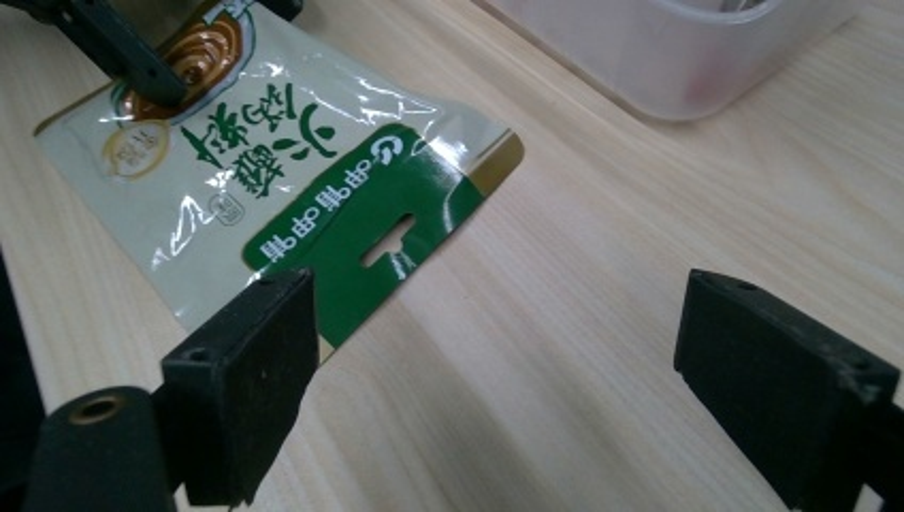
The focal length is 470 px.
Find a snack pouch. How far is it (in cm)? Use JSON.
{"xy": [254, 182], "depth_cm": 18.0}
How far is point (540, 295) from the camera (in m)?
0.149
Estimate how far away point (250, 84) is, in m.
0.197
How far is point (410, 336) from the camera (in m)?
0.146
